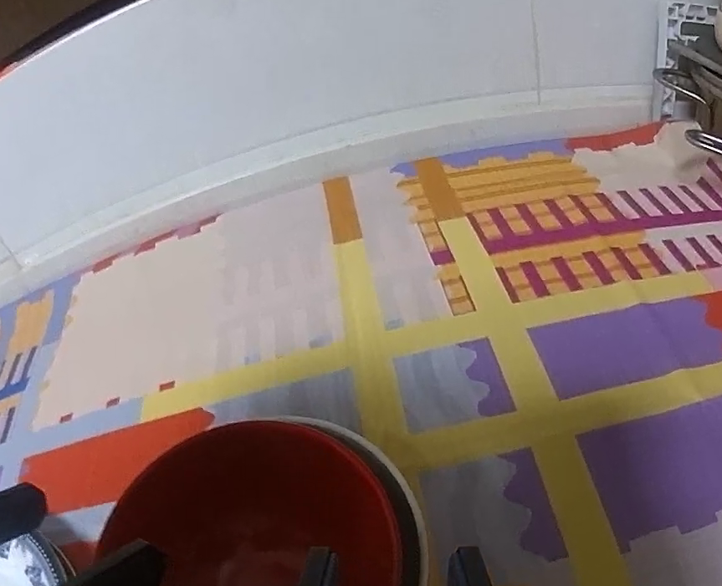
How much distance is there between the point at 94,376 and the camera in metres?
0.366

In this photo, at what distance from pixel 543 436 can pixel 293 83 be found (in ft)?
1.162

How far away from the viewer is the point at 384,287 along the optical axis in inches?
14.09

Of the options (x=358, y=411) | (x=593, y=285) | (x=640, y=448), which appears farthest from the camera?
(x=593, y=285)

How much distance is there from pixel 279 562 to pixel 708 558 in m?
0.195

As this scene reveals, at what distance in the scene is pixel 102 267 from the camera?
472 millimetres

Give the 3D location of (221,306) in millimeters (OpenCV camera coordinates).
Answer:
(-106, 7, 385)

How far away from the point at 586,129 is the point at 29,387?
567 millimetres

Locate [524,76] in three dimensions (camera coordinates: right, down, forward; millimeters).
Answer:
(147, -215, 447)

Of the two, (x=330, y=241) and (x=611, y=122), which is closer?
(x=330, y=241)

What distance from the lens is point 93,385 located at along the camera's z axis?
0.358 meters

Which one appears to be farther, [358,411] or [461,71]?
[461,71]

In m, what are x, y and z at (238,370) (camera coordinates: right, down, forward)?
(-0.080, 0.049, 0.328)

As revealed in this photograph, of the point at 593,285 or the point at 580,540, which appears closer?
the point at 580,540

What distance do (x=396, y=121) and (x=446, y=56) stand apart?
7.8 cm

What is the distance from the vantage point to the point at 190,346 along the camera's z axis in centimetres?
36.0

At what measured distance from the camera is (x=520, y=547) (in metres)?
0.202

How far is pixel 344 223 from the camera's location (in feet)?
1.407

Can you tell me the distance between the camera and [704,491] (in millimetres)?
198

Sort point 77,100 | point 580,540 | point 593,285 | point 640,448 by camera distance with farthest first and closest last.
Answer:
point 77,100
point 593,285
point 640,448
point 580,540

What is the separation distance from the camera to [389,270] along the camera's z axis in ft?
1.216

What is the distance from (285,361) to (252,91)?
0.831 ft

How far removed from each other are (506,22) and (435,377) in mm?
335
